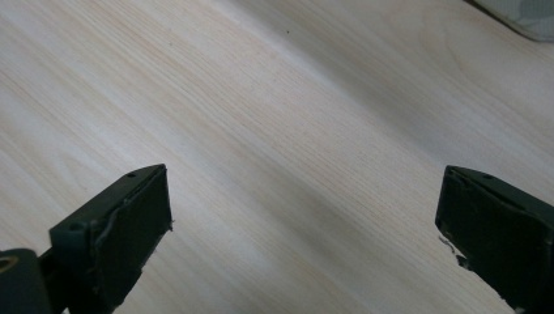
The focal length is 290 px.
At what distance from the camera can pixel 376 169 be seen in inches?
5.99

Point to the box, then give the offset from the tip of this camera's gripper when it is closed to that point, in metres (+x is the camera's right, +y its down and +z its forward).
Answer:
[521,13], offset (0.113, -0.077, 0.028)

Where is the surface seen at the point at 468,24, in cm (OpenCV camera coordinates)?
(10.6, -7.3, 15.5)

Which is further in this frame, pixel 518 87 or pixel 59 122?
pixel 59 122

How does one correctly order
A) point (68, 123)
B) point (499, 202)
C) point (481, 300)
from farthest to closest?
point (68, 123) → point (481, 300) → point (499, 202)

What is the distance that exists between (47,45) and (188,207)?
0.138 m

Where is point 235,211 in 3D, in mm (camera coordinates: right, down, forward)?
(-22, 30, 157)

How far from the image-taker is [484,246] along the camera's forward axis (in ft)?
0.240

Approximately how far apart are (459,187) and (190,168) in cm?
12.9

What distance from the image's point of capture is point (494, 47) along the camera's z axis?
15.3cm

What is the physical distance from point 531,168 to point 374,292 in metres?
0.103

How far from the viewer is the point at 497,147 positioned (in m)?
0.148

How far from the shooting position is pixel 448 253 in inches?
5.71

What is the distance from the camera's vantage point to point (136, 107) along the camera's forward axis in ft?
0.551

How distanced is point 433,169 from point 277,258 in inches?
3.75

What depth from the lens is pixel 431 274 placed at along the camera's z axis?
14.5 centimetres

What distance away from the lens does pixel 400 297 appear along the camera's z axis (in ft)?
0.476

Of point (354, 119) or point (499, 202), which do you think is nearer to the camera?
point (499, 202)
